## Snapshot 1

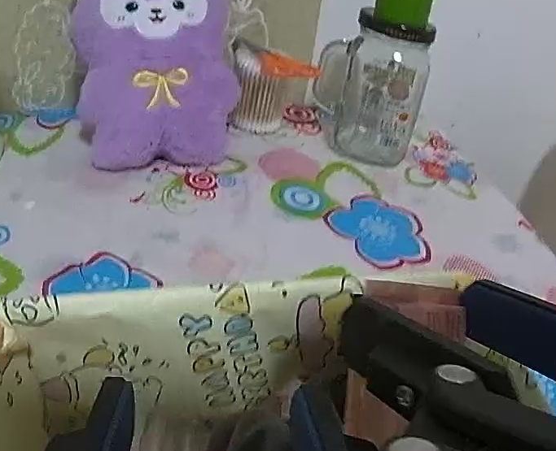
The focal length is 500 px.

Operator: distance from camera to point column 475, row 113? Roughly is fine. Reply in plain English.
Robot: Maybe 66 cm.
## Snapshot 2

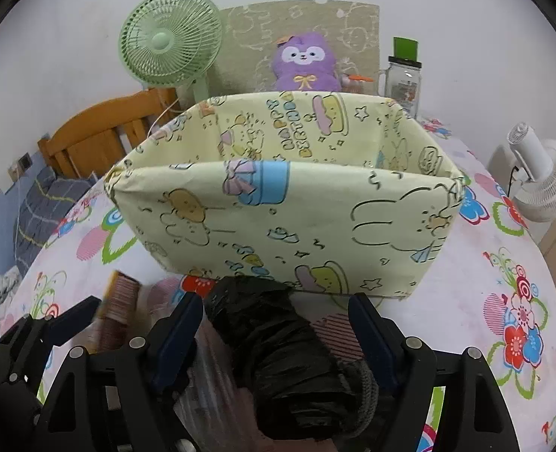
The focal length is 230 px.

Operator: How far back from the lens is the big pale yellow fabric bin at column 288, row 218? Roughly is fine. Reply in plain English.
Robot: The camera is 10 cm from the big pale yellow fabric bin at column 288, row 218.
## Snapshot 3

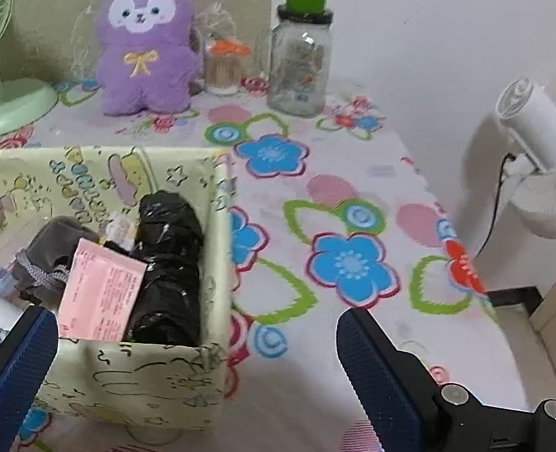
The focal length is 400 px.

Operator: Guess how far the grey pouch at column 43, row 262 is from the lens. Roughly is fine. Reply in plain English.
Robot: 20 cm, roughly.
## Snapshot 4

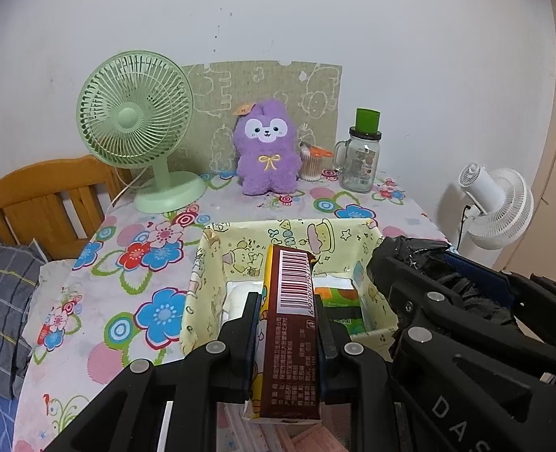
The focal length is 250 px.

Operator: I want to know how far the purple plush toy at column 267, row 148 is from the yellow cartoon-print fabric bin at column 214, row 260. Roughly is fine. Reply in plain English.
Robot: 31 cm
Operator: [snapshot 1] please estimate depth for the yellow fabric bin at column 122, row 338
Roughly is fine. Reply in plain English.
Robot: Depth: 17 cm.
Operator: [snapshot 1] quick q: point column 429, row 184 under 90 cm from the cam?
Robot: yes
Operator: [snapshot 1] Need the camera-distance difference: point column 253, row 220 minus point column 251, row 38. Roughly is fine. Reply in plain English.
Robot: Depth difference is -14 cm.
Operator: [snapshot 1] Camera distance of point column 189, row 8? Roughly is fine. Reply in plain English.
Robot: 39 cm.
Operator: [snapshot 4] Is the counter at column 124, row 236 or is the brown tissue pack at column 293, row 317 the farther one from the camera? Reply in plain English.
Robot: The counter is the more distant one.
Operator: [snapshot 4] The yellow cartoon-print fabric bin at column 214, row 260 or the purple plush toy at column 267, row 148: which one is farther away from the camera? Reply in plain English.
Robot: The purple plush toy, I'd say.
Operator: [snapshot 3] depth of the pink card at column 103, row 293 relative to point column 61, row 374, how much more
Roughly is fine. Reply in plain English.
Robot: Something like 4 cm.
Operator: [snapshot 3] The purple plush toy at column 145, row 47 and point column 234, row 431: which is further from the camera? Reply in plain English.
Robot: I think the purple plush toy at column 145, row 47.
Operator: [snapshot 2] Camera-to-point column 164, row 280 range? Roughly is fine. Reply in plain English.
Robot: Roughly 17 cm from the viewpoint.
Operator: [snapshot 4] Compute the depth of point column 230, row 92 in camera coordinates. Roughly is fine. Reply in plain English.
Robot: 53 cm.
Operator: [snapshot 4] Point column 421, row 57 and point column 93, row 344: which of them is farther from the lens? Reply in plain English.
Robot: Point column 421, row 57 is the farther one.
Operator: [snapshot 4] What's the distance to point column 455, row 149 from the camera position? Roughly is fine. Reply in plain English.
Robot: Maybe 65 cm.
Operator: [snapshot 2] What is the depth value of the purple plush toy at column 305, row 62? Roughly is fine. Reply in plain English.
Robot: 39 cm, roughly.
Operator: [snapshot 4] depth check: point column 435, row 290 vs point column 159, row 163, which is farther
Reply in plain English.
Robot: That's point column 159, row 163.
